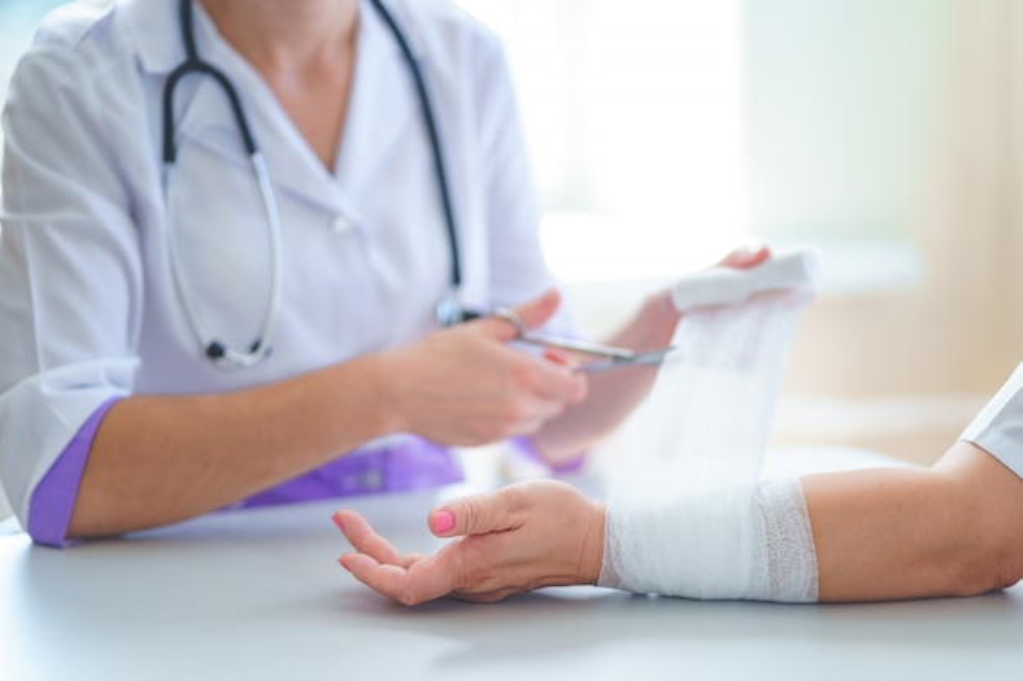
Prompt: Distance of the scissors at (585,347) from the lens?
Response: Roughly 180 centimeters

